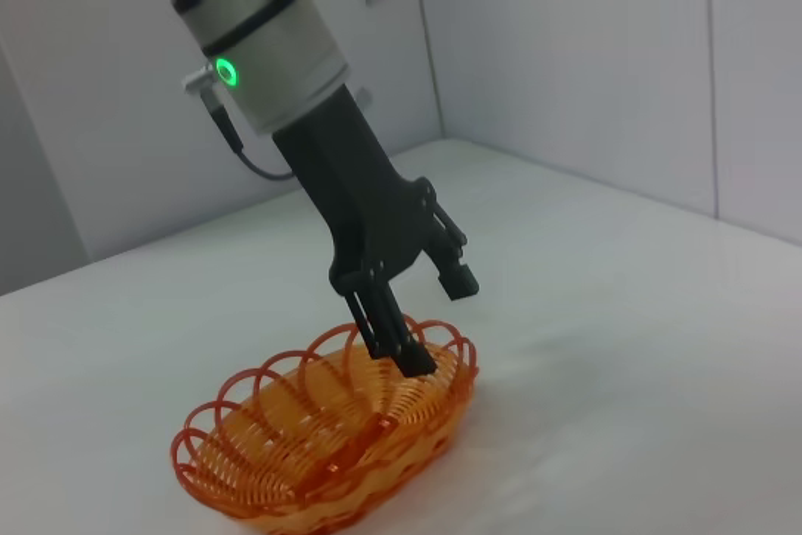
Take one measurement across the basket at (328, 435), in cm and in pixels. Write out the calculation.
Actual span ≈ 16.3 cm
Opposite edges: (193, 498), (475, 362)
Span in pixels = sqrt((475 - 193)^2 + (498 - 362)^2) = 313 px
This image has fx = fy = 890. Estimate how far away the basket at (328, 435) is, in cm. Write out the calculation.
Distance from the camera = focal length * actual span / span in pixels = 890 * 16.3 / 313 = 46.3 cm
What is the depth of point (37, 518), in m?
0.506
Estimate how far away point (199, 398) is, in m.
0.581
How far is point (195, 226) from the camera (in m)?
0.898
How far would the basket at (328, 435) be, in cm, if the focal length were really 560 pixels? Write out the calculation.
Distance from the camera = focal length * actual span / span in pixels = 560 * 16.3 / 313 = 29.2 cm
